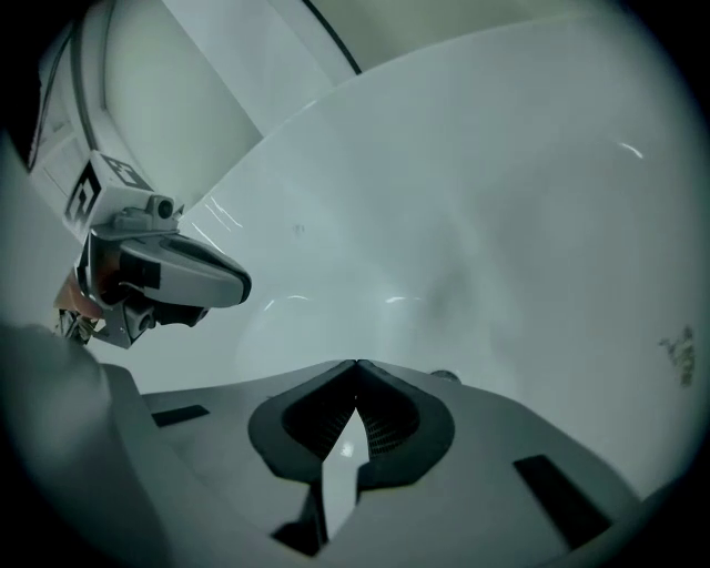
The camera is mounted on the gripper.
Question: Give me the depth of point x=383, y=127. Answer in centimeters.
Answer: 19cm.

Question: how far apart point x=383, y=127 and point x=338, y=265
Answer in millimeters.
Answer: 290mm.

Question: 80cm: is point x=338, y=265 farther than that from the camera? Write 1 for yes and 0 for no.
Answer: 0

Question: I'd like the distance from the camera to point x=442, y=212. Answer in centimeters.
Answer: 23cm.

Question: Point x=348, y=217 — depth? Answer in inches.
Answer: 13in.

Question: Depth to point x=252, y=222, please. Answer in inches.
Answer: 16in.

